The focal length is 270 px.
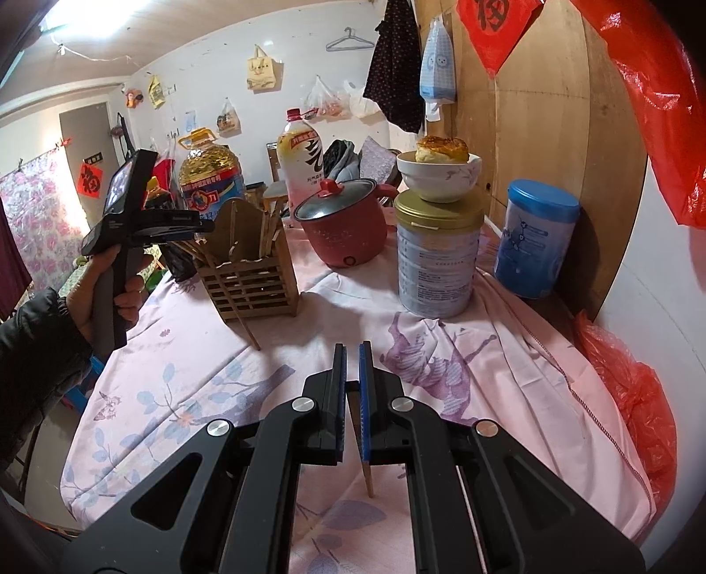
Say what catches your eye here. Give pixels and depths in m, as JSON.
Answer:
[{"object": "holder", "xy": [247, 282], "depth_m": 0.408}, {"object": "chopstick", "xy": [367, 478], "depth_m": 0.223}, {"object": "bun", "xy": [441, 152], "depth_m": 0.287}, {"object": "floral tablecloth", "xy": [185, 397], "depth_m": 0.324}]

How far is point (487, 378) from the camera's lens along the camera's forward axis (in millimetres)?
303

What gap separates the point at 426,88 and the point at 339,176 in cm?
55.1

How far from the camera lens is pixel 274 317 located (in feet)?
1.477

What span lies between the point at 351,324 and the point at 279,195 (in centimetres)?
215.0

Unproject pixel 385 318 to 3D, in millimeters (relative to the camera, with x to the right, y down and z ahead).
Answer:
(50, 55, 423)

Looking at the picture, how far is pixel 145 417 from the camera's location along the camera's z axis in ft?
0.947

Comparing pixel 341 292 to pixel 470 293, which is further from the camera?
pixel 341 292

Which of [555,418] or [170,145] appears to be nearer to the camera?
[555,418]

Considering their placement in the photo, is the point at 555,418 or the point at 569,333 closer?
the point at 555,418

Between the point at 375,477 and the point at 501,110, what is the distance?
747 mm

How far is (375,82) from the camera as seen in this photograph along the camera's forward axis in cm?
103.8

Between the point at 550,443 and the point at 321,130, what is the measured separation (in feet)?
8.628

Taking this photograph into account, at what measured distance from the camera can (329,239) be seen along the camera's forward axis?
0.481m

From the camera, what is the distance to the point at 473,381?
30.1 cm

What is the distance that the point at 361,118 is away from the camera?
2.167 metres

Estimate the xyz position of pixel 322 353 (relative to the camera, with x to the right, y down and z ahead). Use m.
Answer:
(-0.044, 0.100, 0.373)

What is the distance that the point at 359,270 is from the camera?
523 millimetres
